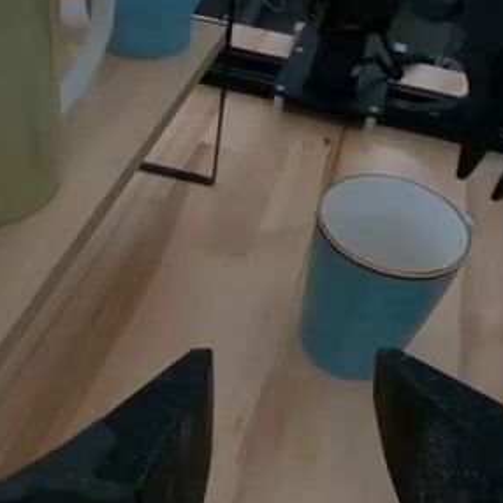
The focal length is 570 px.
Which way should a virtual pan shift the view, left or right, so that the light blue mug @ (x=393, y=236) drifts toward the centre? Answer: right
A vertical line starts at the photo's centre and slides sideways. To reach a side edge without ever crossing the light blue mug, which way should it slide, right or left? Answer: left
